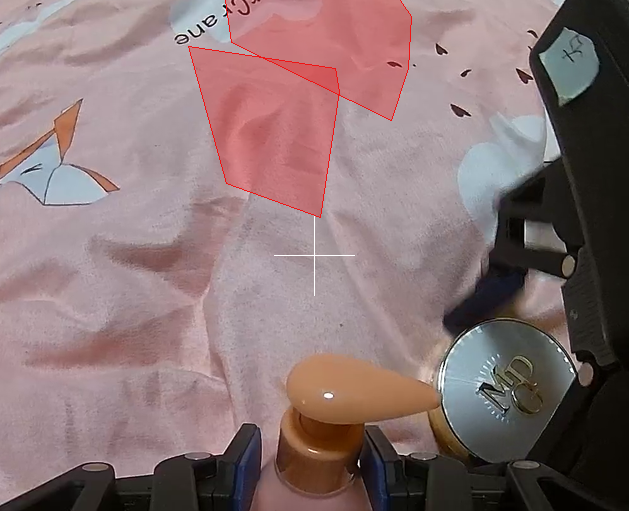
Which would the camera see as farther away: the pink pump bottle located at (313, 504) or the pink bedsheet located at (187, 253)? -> The pink bedsheet
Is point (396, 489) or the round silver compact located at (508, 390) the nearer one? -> Point (396, 489)
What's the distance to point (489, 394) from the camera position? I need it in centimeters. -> 19.2 cm
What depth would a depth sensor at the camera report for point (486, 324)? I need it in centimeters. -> 21.2 cm
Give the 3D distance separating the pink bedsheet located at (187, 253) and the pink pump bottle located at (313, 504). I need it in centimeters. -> 14.4 cm
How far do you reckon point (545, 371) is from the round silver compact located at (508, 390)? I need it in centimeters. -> 2.3 cm
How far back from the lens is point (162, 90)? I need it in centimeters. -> 33.6 cm
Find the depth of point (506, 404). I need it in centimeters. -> 18.9 cm
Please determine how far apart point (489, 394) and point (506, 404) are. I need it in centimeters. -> 1.0 cm
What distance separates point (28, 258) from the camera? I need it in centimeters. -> 20.4 cm
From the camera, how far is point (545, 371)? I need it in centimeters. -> 19.8 cm
